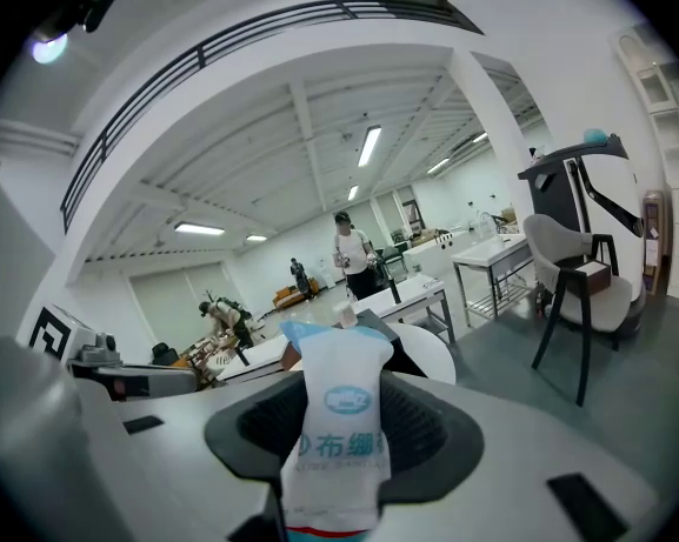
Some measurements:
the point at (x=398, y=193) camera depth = 6.03 meters
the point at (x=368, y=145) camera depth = 2.71 meters
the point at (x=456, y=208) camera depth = 5.86 meters
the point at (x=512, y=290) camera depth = 1.57 meters
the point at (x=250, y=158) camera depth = 2.35 meters
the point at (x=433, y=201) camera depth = 5.84 meters
